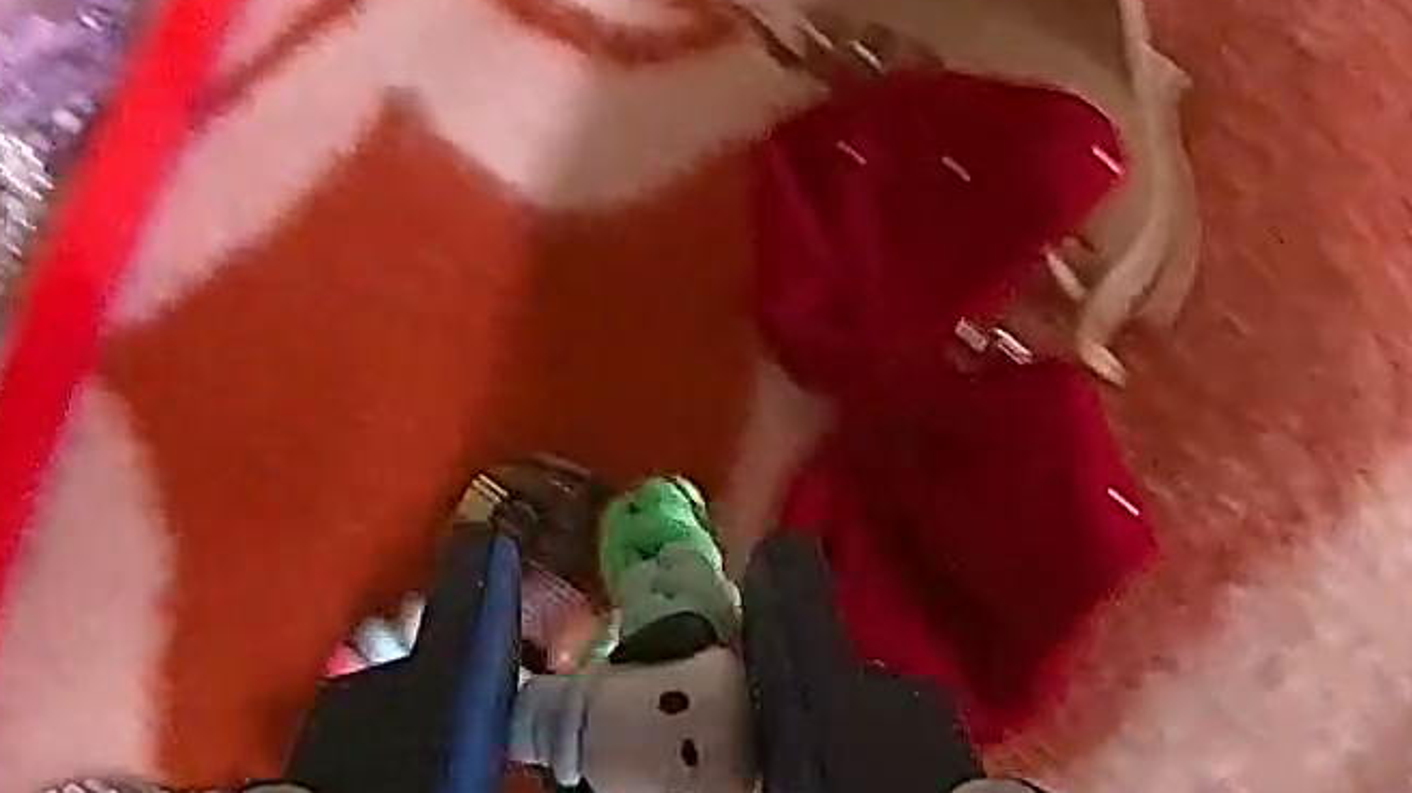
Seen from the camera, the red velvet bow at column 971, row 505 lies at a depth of nineteen centimetres.
